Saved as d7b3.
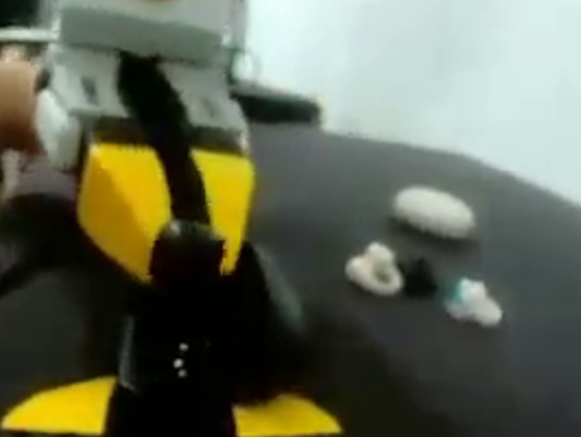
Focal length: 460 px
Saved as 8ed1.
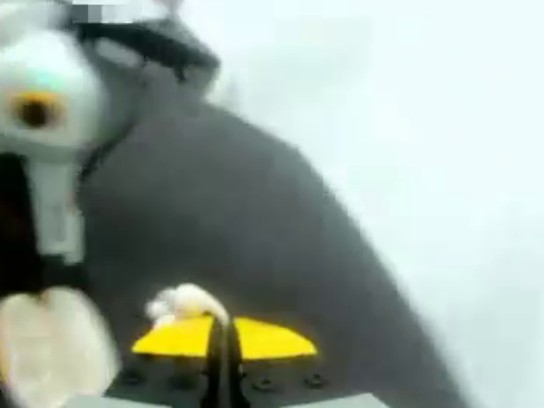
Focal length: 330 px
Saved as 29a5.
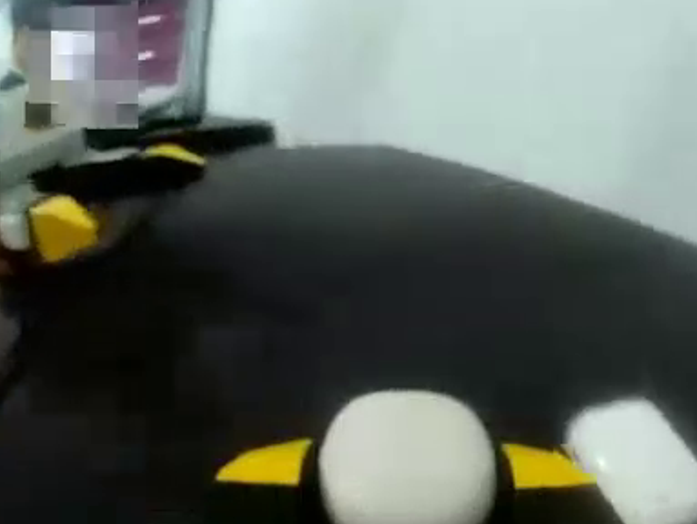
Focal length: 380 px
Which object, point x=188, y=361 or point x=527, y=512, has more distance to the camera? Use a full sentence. Of point x=188, y=361 and point x=527, y=512, the camera is farther from point x=188, y=361.
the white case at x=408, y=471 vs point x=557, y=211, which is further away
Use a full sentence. In terms of distance to the camera, between the white case at x=408, y=471 and point x=557, y=211 the larger belongs to point x=557, y=211.
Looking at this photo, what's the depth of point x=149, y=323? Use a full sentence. Judging by eye, point x=149, y=323 is 18.9 cm from the camera.
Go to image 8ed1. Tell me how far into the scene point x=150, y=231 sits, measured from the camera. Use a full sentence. The depth at point x=150, y=231 is 27.8 cm.
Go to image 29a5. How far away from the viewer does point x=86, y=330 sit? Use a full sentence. Point x=86, y=330 is at a depth of 17.8 cm.
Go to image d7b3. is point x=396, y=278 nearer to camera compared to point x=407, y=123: Yes
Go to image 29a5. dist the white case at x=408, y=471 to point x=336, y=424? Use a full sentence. As the crow flies, the white case at x=408, y=471 to point x=336, y=424 is 3.0 cm.
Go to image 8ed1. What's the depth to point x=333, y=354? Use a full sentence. The z-distance from the camera to point x=333, y=354 is 31.2 cm.
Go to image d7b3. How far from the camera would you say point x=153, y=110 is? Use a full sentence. From where the picture was taken, point x=153, y=110 is about 19.6 cm away.
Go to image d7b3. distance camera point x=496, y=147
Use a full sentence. In camera coordinates, point x=496, y=147 has a depth of 76.7 cm.
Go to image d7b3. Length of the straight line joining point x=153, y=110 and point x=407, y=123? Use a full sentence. From point x=153, y=110 to point x=407, y=123 it is 89.9 cm.
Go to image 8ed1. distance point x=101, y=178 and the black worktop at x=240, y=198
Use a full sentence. The black worktop at x=240, y=198 lies at a distance from point x=101, y=178 of about 20.2 cm.
